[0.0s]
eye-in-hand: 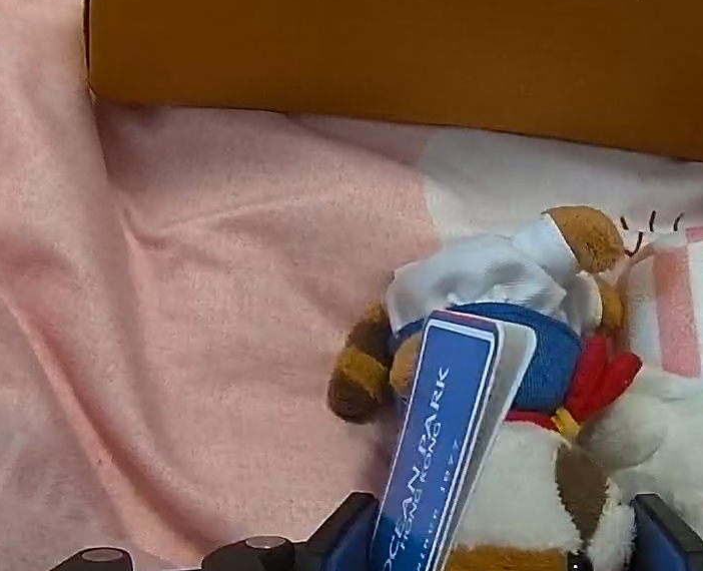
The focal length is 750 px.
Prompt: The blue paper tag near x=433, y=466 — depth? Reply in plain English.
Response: Estimated at 11.8cm.

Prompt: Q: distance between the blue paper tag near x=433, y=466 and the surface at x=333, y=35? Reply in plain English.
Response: About 11.6cm, straight-line.

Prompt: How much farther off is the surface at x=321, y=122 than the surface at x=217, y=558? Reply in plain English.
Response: About 11.6cm.

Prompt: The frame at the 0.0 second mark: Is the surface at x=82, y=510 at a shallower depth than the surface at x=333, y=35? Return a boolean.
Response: true

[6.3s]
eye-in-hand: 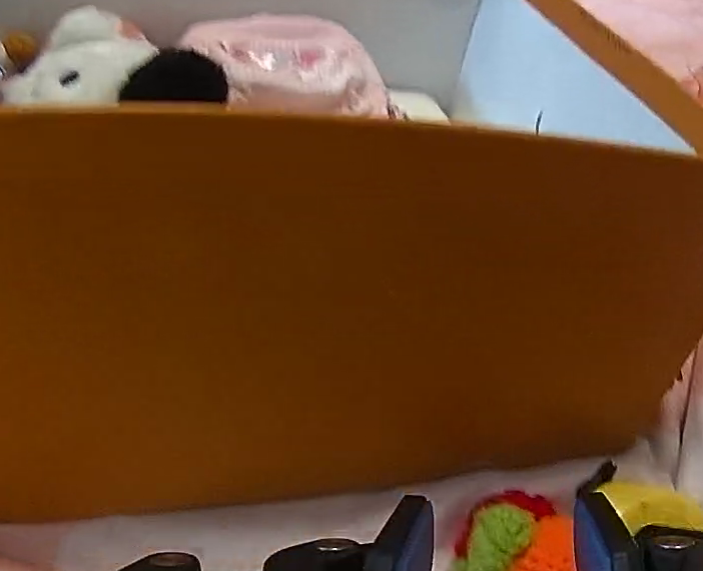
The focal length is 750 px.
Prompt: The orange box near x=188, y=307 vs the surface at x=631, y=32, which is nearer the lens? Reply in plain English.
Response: the orange box near x=188, y=307

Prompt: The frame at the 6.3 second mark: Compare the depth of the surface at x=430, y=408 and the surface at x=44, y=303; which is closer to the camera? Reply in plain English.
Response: The surface at x=44, y=303, it seems.

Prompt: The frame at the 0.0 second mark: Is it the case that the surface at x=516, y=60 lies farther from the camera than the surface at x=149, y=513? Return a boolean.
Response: true

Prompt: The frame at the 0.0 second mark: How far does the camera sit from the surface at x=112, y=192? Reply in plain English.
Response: About 19.1cm.

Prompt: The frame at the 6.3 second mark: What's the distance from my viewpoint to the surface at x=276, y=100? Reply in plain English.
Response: 28.0cm or so.

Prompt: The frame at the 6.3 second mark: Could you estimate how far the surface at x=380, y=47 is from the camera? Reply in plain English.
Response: The camera is 35.3cm from the surface at x=380, y=47.

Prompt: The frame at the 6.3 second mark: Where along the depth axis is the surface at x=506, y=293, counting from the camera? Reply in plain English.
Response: Somewhere near 17.9cm.

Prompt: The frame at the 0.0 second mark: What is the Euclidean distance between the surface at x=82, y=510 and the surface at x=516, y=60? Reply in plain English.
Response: Close to 15.6cm.

